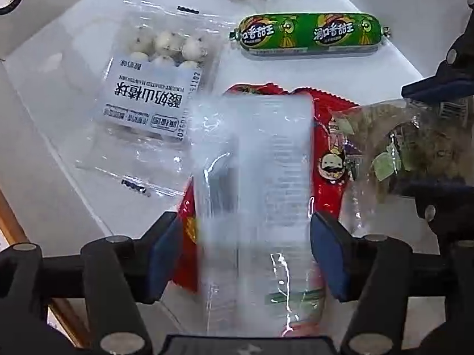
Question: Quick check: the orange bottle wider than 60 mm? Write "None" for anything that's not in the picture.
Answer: None

